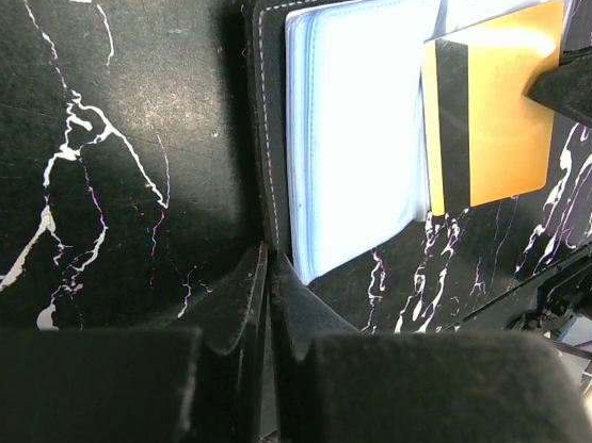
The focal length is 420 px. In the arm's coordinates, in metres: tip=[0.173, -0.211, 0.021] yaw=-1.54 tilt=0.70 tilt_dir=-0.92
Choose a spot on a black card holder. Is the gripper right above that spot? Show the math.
Black card holder: pixel (267, 11)
Spot straight below the gripper: (257, 249)
Error right in the image ~ -0.002 m
Error up in the image ~ 0.080 m
Image right, in the arm's axes = (cos(yaw), sin(yaw)) = (cos(-1.54), sin(-1.54)) = (0.031, -1.000)
Image up, in the arm's axes = (-sin(yaw), cos(yaw)) = (1.000, 0.031)
Move = error right * image right + error up * image up = -0.002 * (0.031, -1.000) + 0.080 * (1.000, 0.031) = (0.080, 0.004) m
Goal = tip + move = (0.173, -0.211) + (0.080, 0.004) = (0.253, -0.207) m
Length of the move = sqrt(0.080**2 + 0.004**2) = 0.080 m
Lined up (within 0.02 m)? 0.080 >= 0.02, so no
